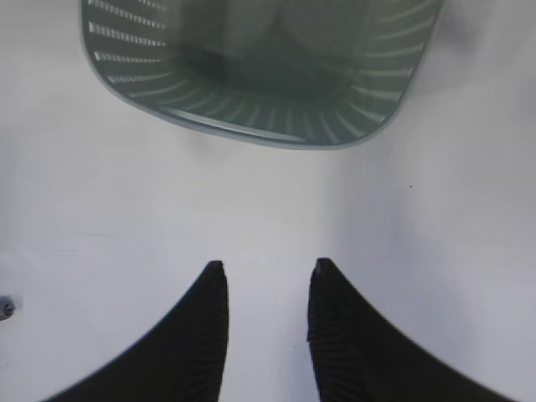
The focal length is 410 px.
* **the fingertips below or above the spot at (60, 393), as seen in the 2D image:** Above
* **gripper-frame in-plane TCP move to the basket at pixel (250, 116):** Left by 0.006 meters; up by 0.013 meters
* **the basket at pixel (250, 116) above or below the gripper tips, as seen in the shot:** Above
